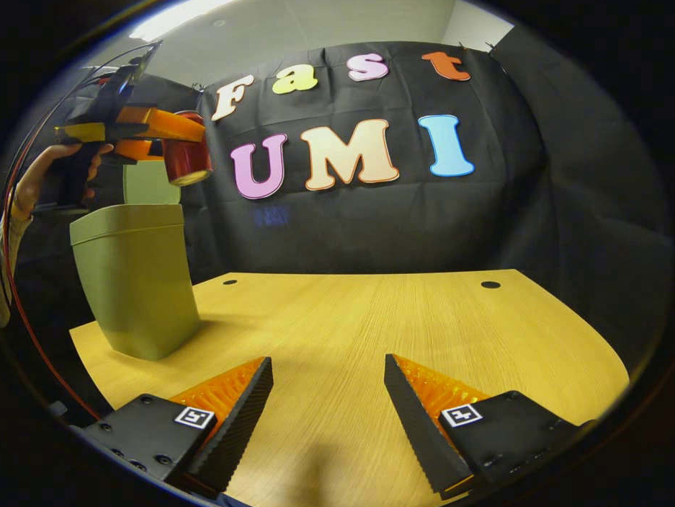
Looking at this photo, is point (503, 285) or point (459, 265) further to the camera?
point (459, 265)

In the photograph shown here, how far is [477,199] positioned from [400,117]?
1.416 feet

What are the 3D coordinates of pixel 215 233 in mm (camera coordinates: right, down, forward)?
(-590, -126, 1049)

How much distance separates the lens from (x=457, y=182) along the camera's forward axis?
705 mm

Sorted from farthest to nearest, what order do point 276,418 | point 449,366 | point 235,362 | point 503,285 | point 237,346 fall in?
point 503,285 → point 237,346 → point 235,362 → point 449,366 → point 276,418

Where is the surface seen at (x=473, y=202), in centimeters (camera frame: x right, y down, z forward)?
(46.2, -20.8, 69.6)

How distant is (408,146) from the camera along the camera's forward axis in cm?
74.0

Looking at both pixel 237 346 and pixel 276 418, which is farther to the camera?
pixel 237 346

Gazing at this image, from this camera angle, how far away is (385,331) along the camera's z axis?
1.274 ft

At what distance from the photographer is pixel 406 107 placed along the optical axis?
2.345 feet

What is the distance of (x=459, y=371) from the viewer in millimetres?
245

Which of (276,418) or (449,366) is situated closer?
(276,418)

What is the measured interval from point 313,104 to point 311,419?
113.3 centimetres

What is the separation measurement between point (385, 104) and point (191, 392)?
1027 millimetres

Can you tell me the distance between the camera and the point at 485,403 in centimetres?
6.4

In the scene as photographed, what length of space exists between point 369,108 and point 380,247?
24.56 inches

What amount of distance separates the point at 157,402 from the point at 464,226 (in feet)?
2.806

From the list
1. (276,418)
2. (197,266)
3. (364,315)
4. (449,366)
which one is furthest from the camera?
(197,266)

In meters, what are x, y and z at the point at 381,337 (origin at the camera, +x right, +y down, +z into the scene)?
(0.075, 0.157, 0.367)

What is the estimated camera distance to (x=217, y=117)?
0.965 metres

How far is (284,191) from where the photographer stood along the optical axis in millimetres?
912

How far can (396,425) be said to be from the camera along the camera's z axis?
17.1cm

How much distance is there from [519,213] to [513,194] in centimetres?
7.6
